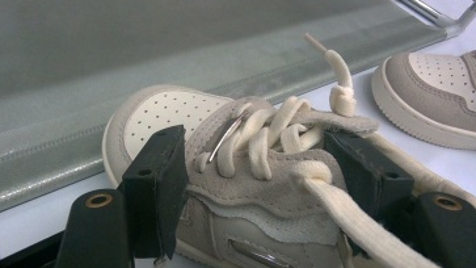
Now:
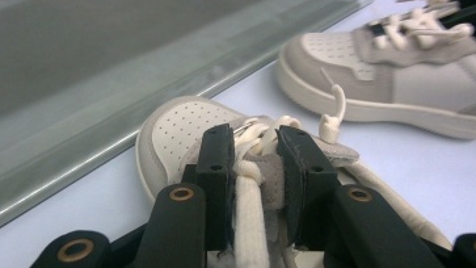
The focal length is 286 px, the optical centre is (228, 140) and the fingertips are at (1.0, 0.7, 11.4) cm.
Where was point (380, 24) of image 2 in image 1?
out of view
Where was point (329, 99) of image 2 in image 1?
[431, 124]
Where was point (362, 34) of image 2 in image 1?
out of view
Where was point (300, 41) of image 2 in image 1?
[407, 61]
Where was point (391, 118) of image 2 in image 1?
out of view
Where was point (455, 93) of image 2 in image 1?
out of view
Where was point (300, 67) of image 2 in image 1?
[406, 88]
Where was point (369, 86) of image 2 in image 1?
out of view
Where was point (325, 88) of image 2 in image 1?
[429, 113]
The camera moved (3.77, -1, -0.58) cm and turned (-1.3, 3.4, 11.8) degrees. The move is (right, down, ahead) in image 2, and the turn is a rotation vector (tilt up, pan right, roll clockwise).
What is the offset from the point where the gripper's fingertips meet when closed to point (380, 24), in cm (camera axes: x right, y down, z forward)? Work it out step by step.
In image 1: out of view, so can't triangulate
Depth by eye ≈ 18.5 cm
Right of the camera ≈ 10.0 cm
Down from the camera ≈ -7.6 cm
From the fingertips = (right, down, depth) - fingertips = (10.0, -7.6, 18.5) - (1.0, 0.7, 11.4) = (9.0, -8.3, 7.1) cm
Between the fingers? no
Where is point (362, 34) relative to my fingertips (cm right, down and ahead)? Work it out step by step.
In image 1: out of view, so can't triangulate
Depth by eye ≈ 18.7 cm
Right of the camera ≈ 8.9 cm
Down from the camera ≈ -7.0 cm
From the fingertips = (right, down, depth) - fingertips = (8.9, -7.0, 18.7) - (1.0, 0.7, 11.4) = (7.9, -7.7, 7.3) cm
Between the fingers? no
